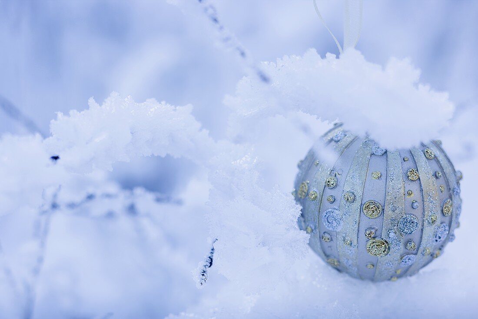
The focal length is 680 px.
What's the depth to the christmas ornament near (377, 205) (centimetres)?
31.8
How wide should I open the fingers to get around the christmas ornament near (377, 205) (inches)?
3.1
